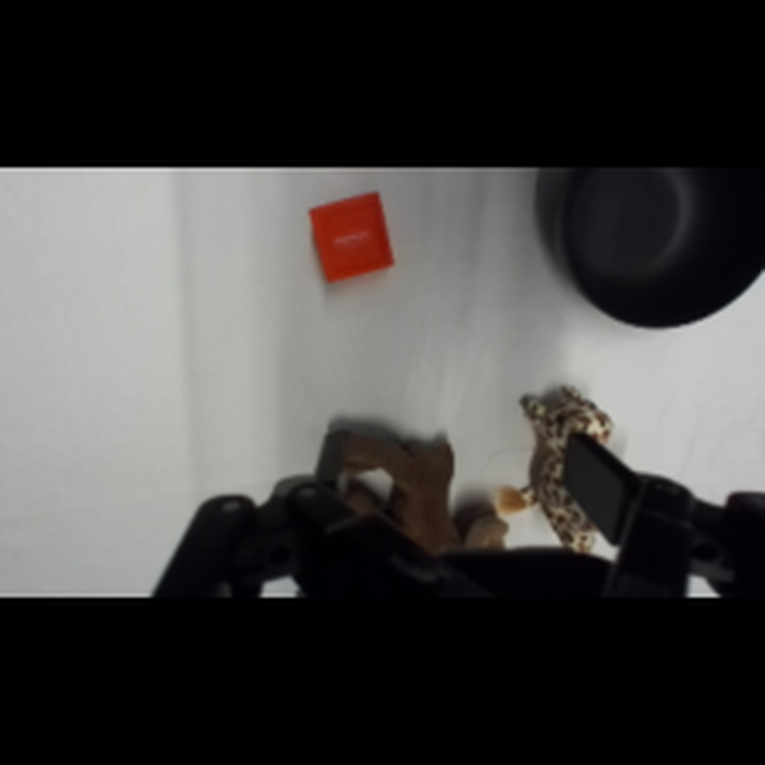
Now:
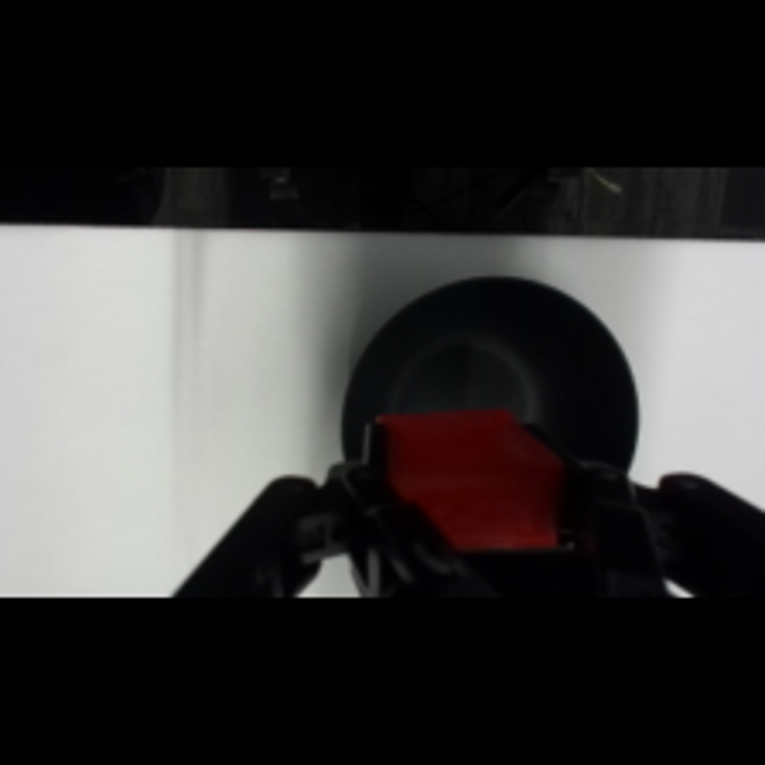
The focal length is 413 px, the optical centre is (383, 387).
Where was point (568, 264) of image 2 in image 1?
out of view
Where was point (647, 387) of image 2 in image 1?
out of view
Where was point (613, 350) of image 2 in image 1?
out of view
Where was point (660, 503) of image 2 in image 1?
on the gripper
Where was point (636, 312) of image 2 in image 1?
out of view
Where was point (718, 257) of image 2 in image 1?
out of view
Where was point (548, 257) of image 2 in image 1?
out of view
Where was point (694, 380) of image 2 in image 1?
out of view
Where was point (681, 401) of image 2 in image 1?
out of view
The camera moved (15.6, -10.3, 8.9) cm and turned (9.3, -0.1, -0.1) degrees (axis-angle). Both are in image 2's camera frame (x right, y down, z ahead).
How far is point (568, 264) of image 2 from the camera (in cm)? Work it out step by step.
Same point in image 1: out of view, so can't triangulate
Depth by eye: about 29.1 cm
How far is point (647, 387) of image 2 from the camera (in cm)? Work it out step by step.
Same point in image 1: out of view, so can't triangulate
Depth by eye: about 30.2 cm
